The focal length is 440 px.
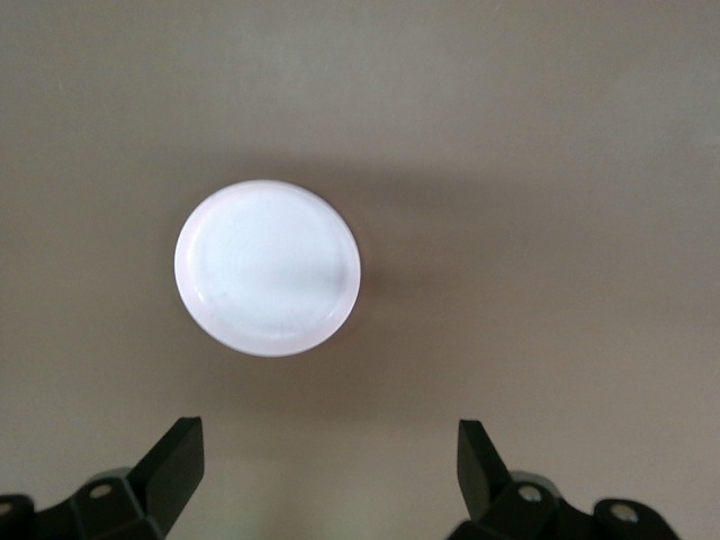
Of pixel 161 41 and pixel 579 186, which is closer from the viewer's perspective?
pixel 161 41

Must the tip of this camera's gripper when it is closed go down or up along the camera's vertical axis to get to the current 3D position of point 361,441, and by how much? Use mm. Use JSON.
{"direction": "down", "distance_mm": 146}

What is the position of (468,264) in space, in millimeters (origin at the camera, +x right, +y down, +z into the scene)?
(112, -7, 461)

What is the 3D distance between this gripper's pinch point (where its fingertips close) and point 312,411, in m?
0.366

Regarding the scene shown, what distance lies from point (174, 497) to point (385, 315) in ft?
1.175

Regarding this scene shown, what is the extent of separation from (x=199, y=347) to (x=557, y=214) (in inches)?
16.07

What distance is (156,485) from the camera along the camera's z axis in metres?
0.116

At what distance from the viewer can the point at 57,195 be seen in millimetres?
423

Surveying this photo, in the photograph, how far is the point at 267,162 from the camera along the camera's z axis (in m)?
0.421

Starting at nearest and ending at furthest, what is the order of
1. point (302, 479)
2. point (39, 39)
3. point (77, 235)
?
point (39, 39)
point (77, 235)
point (302, 479)

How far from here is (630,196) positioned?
1.453ft

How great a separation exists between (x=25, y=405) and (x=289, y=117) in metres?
0.447

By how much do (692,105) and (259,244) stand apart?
0.445 metres

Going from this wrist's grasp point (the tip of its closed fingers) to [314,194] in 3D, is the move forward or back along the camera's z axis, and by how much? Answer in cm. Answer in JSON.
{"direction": "forward", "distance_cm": 26.9}

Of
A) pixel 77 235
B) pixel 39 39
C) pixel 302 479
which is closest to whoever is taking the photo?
pixel 39 39

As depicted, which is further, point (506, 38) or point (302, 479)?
point (302, 479)

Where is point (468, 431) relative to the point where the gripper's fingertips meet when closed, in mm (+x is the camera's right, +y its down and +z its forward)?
(44, -10, -28)

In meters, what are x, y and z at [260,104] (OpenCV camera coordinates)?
(-0.095, -0.156, 0.404)

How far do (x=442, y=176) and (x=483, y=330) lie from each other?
0.178 meters

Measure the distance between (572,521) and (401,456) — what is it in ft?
1.528

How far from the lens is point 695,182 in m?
0.441

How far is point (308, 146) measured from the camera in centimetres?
41.8

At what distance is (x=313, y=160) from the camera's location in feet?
1.383

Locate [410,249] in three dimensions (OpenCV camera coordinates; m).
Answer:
(0.049, -0.023, 0.453)

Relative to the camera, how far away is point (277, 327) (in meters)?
0.473

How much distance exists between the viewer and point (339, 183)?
430 millimetres

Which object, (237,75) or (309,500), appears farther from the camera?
(309,500)
